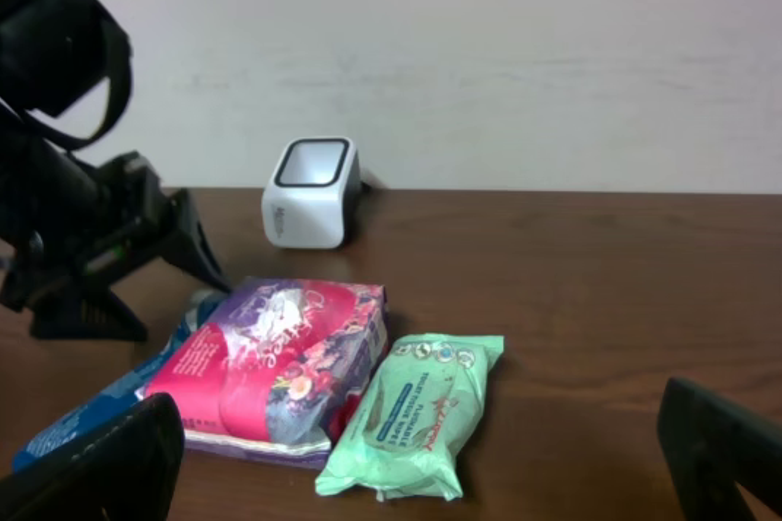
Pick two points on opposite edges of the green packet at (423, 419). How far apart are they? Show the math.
Physical span ≈ 6.6 cm
Edges: (361, 401), (470, 433)
Span in the image = √((470 - 361)² + (433 - 401)²) = 114 px
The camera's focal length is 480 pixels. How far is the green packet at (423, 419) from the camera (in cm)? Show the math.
Distance = focal length × physical span / span in the image = 480 × 6.6 / 114 = 27.8 cm
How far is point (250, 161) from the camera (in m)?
0.645
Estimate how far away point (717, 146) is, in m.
0.524
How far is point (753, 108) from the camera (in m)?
0.497
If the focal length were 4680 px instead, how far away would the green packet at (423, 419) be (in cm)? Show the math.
Distance = focal length × physical span / span in the image = 4680 × 6.6 / 114 = 270.9 cm
